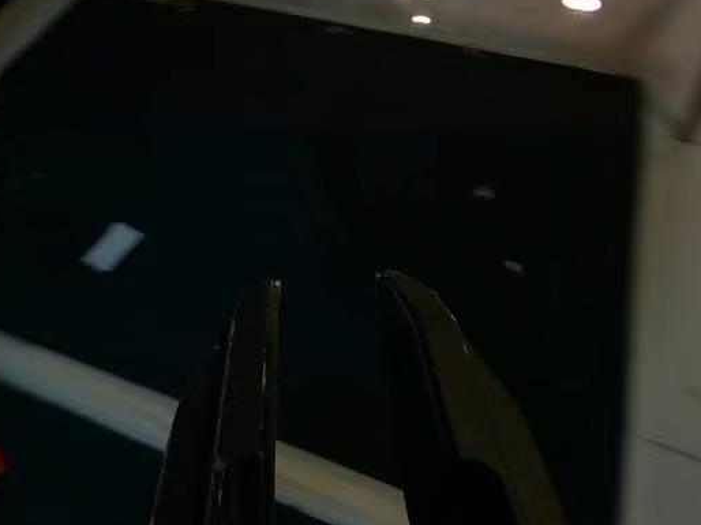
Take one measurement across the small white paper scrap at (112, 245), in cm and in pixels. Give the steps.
True size ≈ 9.0 cm
Edges: (92, 268), (130, 227)
Apparent size = √((130 − 92)² + (268 − 227)²) = 56 px
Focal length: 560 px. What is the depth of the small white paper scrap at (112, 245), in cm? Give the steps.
Distance from the camera = focal length × true size ÷ apparent size = 560 × 9.0 ÷ 56 = 90.0 cm
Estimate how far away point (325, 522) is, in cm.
67.1
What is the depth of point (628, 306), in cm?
80.2
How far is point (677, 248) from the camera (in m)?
0.846
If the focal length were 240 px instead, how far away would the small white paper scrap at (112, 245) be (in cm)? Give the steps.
Distance from the camera = focal length × true size ÷ apparent size = 240 × 9.0 ÷ 56 = 38.6 cm
